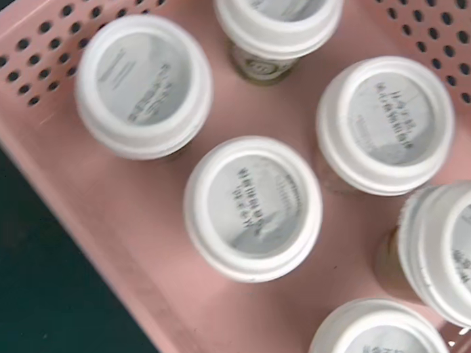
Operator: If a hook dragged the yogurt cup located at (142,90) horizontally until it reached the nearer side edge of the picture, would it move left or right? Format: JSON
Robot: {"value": "left"}
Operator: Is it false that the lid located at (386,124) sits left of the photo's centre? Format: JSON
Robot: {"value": "yes"}
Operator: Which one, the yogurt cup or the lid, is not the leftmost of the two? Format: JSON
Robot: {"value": "the lid"}
